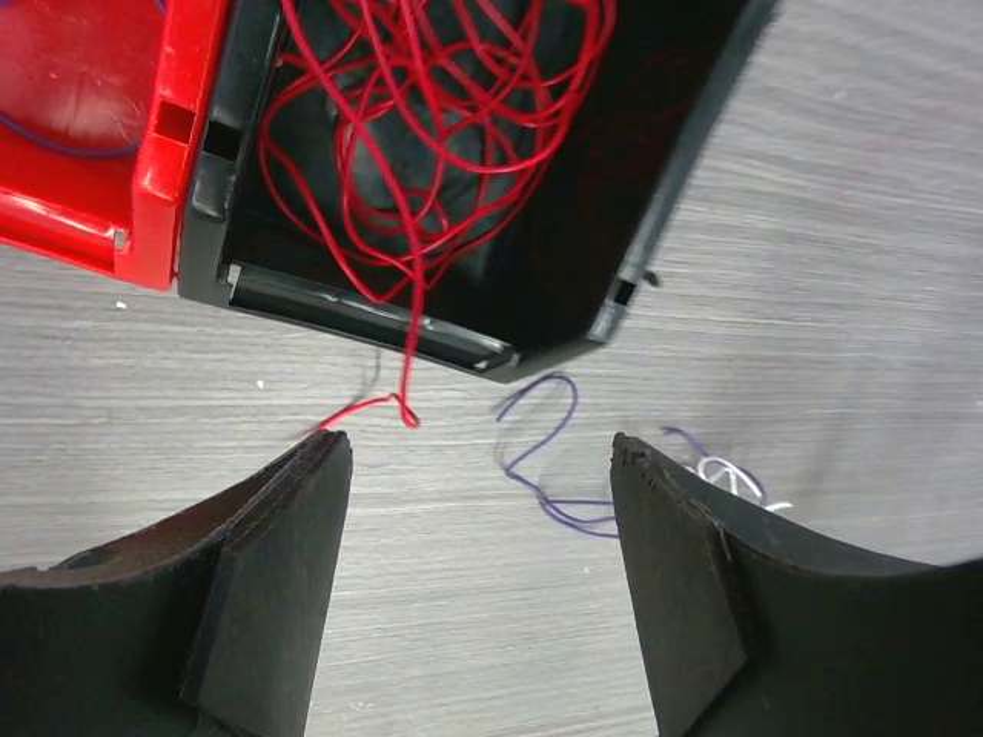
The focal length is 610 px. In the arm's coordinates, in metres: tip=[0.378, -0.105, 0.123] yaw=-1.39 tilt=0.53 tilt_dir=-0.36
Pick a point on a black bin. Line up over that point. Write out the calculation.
Black bin: pixel (547, 298)
Going straight down, the gripper lands at: (424, 347)
Error right in the image ≈ 0.042 m
Error up in the image ≈ 0.017 m
Image right, in the arm's axes = (cos(yaw), sin(yaw)) = (cos(-1.39), sin(-1.39)) = (0.180, -0.984)
Image up, in the arm's axes = (-sin(yaw), cos(yaw)) = (0.984, 0.180)
Move = error right × image right + error up × image up = 0.042 × (0.180, -0.984) + 0.017 × (0.984, 0.180) = (0.024, -0.038) m
Goal = tip + move = (0.378, -0.105) + (0.024, -0.038) = (0.402, -0.143) m
Length of the move = √(0.024² + (-0.038)²) = 0.045 m
Lined up before moving (within 0.02 m)? 0.045 ≥ 0.02, so no
